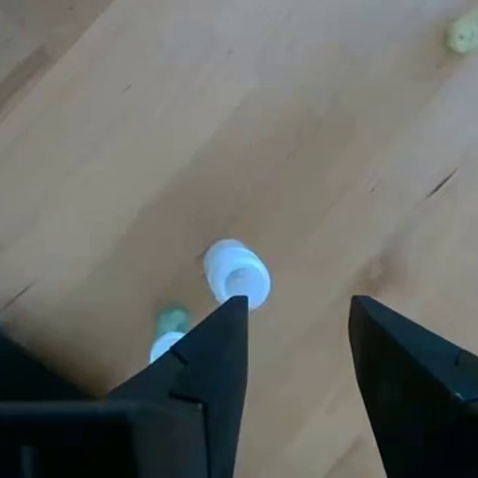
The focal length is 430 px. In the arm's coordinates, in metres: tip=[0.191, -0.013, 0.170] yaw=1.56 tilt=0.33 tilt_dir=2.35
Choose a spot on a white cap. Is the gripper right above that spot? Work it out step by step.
White cap: at (237, 272)
Where the gripper would land: (208, 241)
Offset right in the image ~ 0.008 m
Offset up in the image ~ -0.012 m
Image right, in the arm's axes = (cos(yaw), sin(yaw)) = (cos(1.56), sin(1.56)) = (0.011, 1.000)
Image up, in the arm's axes = (-sin(yaw), cos(yaw)) = (-1.000, 0.011)
Move = offset right * image right + offset up * image up = 0.008 * (0.011, 1.000) + (-0.012) * (-1.000, 0.011) = (0.012, 0.008) m
Target = tip + move = (0.191, -0.013) + (0.012, 0.008) = (0.203, -0.005) m
Distance to move = sqrt(0.012**2 + 0.008**2) = 0.014 m
Lined up (within 0.02 m)? 0.014 < 0.02, so yes
